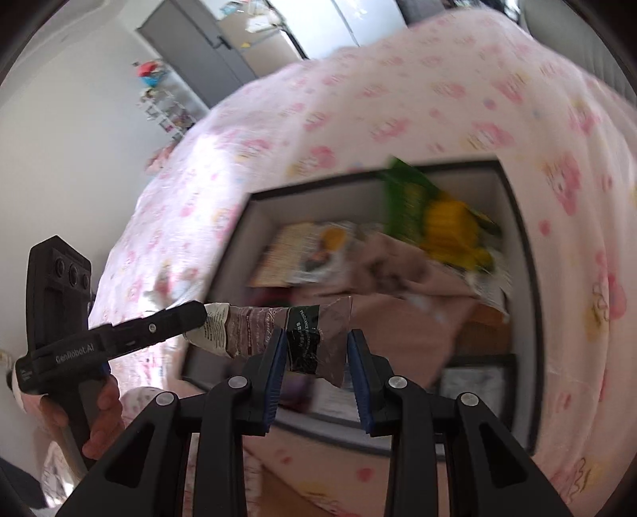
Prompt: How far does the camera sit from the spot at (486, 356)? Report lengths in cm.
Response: About 14.7 centimetres.

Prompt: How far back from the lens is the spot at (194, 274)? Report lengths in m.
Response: About 0.433 metres.

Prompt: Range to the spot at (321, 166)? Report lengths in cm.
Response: About 41.0 centimetres.

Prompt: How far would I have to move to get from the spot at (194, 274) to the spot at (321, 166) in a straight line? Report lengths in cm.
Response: About 31.3 centimetres.

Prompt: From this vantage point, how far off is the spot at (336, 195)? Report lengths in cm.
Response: About 26.1 centimetres.

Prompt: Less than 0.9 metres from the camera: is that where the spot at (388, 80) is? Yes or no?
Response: Yes.

